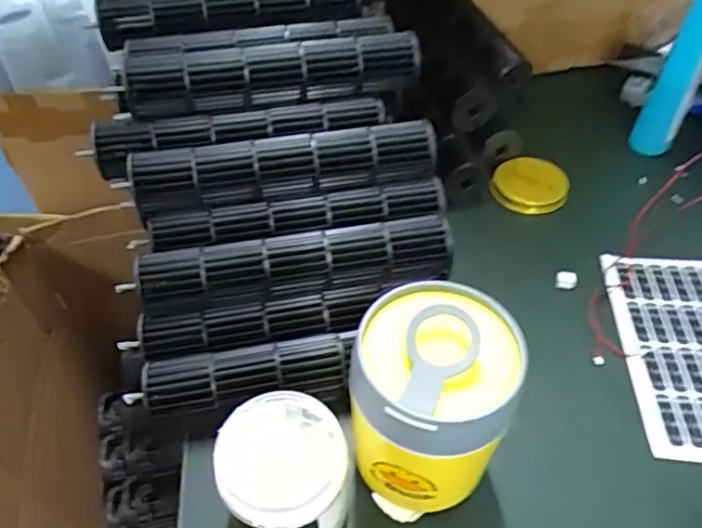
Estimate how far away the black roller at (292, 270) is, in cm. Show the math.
Edge pixels: (135, 287), (451, 243)
True span ≈ 23.9 cm
Apparent span = √((451 - 135)² + (287 - 243)²) = 319 px
Focal length ≈ 580 px
Depth = focal length × true span / apparent span = 580 × 23.9 / 319 = 43.5 cm
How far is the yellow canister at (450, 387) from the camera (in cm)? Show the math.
Edge pixels: (438, 280), (438, 512)
True span ≈ 13.9 cm
Apparent span = 512 - 280 = 232 px
Depth = focal length × true span / apparent span = 580 × 13.9 / 232 = 34.8 cm
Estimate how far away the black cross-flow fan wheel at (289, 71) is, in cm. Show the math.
Edge pixels: (125, 89), (419, 61)
True span ≈ 23.5 cm
Apparent span = √((419 - 125)² + (89 - 61)²) = 295 px
Depth = focal length × true span / apparent span = 580 × 23.5 / 295 = 46.2 cm
